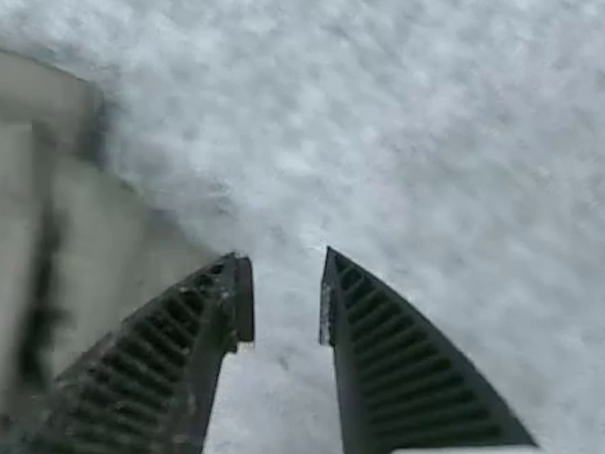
> Range to the point at (566, 75)? Give it in centimetres.
17.0 centimeters
> i need the depth for the point at (251, 218)
Give it in centimetres.
17.7 centimeters
> Looking at this photo, what's the depth of the point at (456, 240)? Give it in centimetres.
18.5 centimeters
> What distance separates the point at (409, 438) from the camera? Give it in centimetres.
8.7 centimeters
